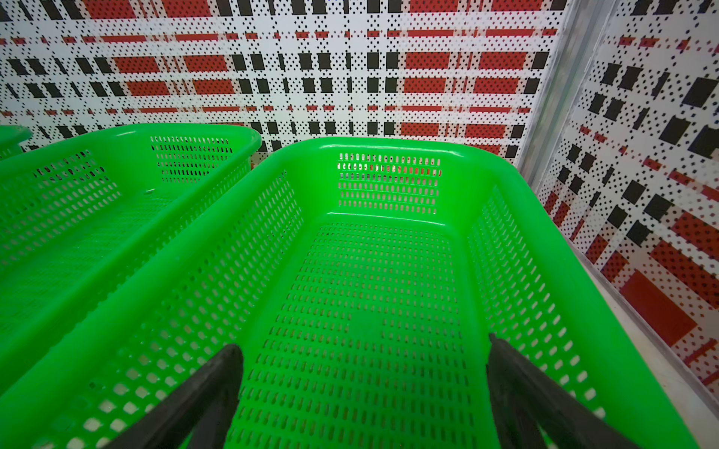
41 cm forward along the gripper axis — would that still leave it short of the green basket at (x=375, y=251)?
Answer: No
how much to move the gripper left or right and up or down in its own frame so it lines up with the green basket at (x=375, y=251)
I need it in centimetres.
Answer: Right: 1.4 cm / down: 7.7 cm
